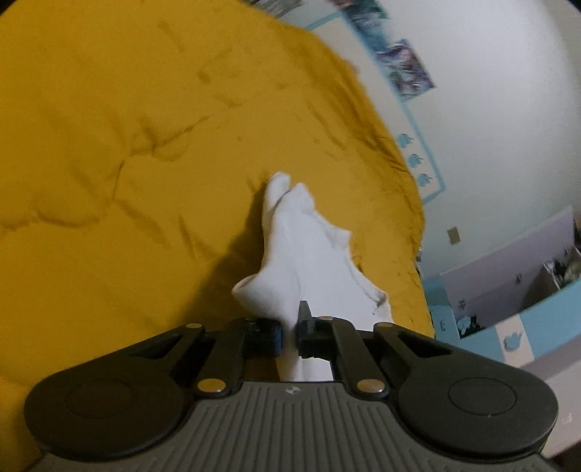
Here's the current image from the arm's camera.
Input: In the actual world, pixel (447, 133) is how far from pixel (94, 106)?
Output: roughly 2.226 meters
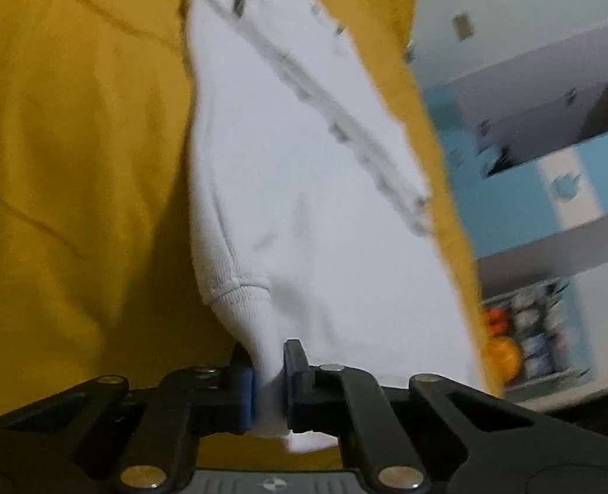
Input: In the actual world, pixel (509, 89) is how far from pixel (493, 191)?
Output: roughly 0.594 meters
